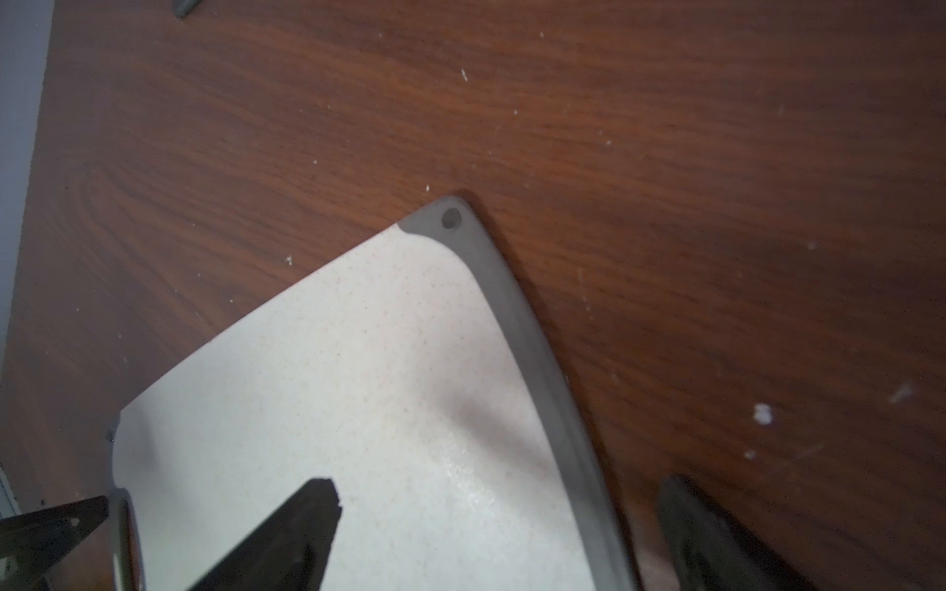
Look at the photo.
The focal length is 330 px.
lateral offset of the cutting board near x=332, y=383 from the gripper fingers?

For the cutting board near x=332, y=383: 0.071 m left.

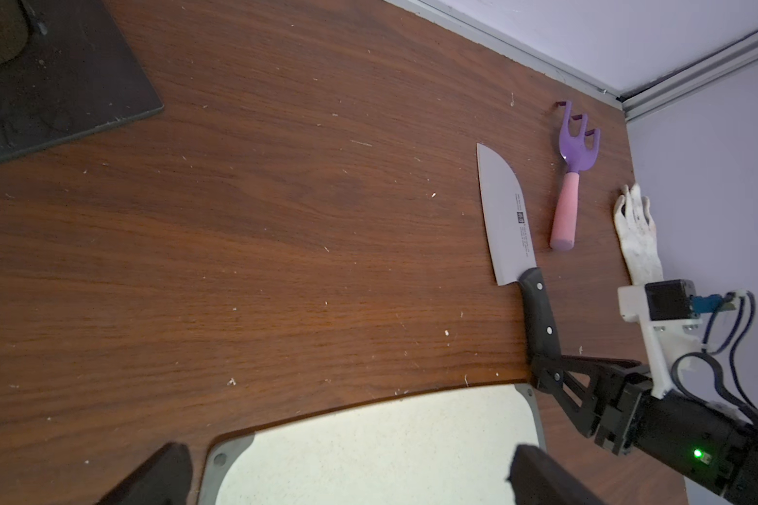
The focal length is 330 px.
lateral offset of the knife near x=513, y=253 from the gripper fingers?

For the knife near x=513, y=253: 0.190 m right.

